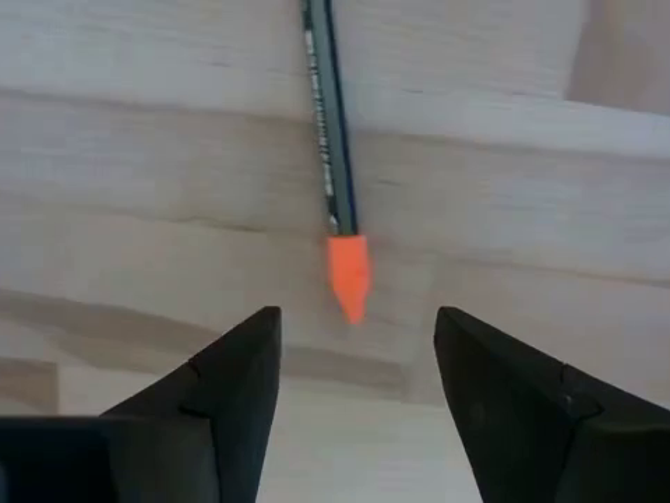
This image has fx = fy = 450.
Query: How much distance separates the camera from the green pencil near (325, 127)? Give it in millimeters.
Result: 121 millimeters
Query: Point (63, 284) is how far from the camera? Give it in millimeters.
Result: 129 millimeters
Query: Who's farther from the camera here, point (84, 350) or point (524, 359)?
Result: point (84, 350)
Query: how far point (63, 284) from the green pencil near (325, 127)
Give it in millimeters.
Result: 89 millimeters
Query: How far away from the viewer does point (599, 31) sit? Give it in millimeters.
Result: 120 millimeters
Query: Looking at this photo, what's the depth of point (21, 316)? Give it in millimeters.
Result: 131 millimeters
